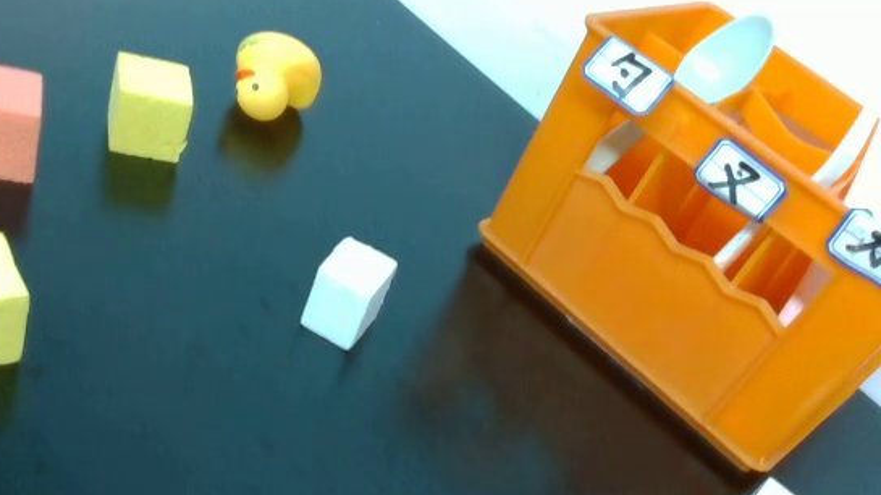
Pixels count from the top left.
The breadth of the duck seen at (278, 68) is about 0.050 m.
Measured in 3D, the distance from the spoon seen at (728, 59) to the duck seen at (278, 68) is 0.234 m.
